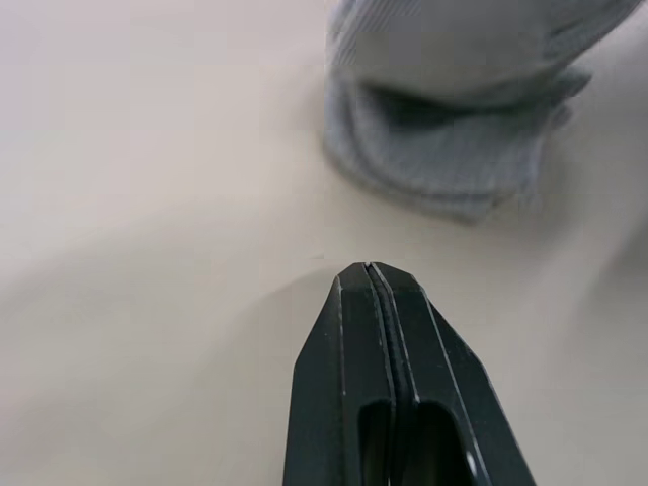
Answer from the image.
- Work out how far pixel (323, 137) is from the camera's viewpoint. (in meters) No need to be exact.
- Depth: 0.13 m.
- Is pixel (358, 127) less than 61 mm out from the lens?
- no
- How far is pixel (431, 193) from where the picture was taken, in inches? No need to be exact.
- It's about 5 in away.
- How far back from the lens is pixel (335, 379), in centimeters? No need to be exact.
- 6 cm from the camera.
